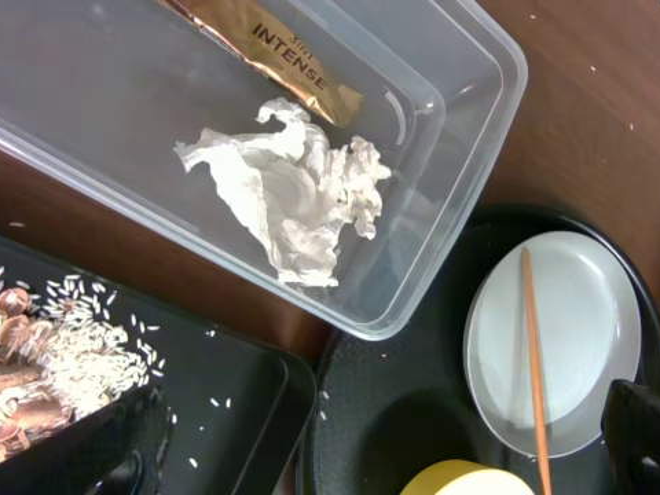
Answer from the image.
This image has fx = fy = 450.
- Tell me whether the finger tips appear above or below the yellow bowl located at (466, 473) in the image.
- Above.
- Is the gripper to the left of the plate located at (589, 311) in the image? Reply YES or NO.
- YES.
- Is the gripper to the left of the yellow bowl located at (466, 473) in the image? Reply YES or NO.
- YES.
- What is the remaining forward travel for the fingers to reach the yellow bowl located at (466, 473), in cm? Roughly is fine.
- Approx. 13 cm.
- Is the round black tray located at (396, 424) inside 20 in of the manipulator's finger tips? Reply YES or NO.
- YES.
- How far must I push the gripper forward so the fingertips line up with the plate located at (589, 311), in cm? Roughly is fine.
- Approx. 27 cm.
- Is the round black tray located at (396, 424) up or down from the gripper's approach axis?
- Down.
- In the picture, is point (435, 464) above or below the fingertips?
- Below.
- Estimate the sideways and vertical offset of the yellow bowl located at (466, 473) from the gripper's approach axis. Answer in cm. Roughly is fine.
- Right 5 cm and down 20 cm.
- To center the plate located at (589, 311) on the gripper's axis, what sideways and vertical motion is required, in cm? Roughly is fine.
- Right 18 cm and down 16 cm.
